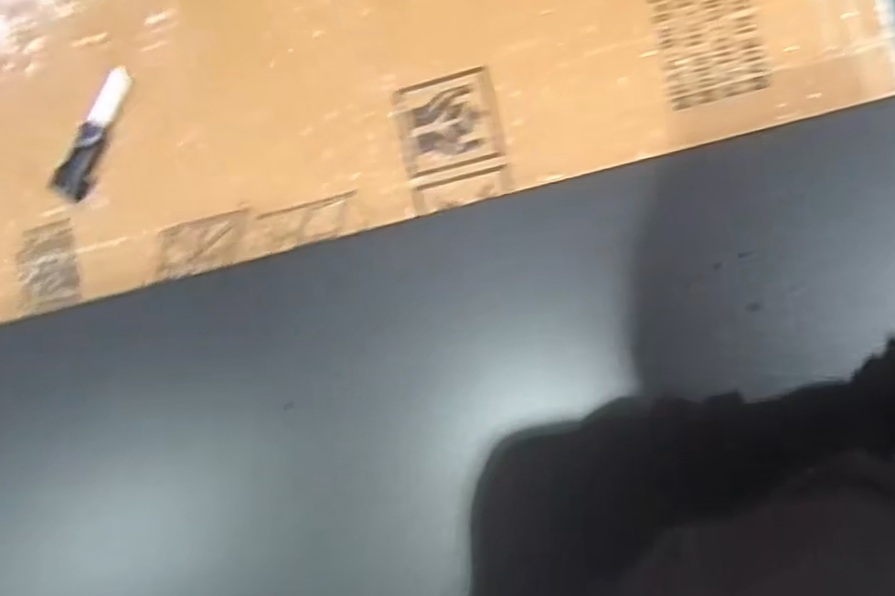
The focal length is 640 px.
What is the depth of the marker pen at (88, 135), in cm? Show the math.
Edge pixels: (130, 75), (62, 197)
Actual span across the line of sight: about 10.0 cm
Apparent span = sqrt((130 - 62)^2 + (197 - 75)^2) = 140 px
Distance from the camera = focal length * actual span / apparent span = 640 * 10.0 / 140 = 45.7 cm
